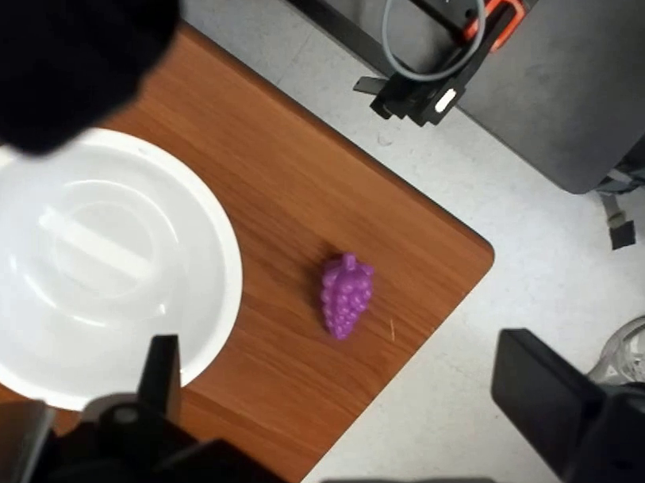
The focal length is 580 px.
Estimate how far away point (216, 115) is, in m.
0.43
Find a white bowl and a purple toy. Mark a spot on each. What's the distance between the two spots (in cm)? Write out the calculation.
White bowl: pixel (85, 247), depth ≈ 46.2 cm
Purple toy: pixel (346, 294), depth ≈ 45.5 cm
Gap in the image plane ≈ 20.9 cm
Depth gap = 46.2 - 45.5 = 0.7 cm
Total distance = sqrt(gap in the image plane^2 + depth gap^2) = sqrt(20.9^2 + 0.7^2) = 20.9 cm
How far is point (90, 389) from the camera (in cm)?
46.5
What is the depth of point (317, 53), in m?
1.14
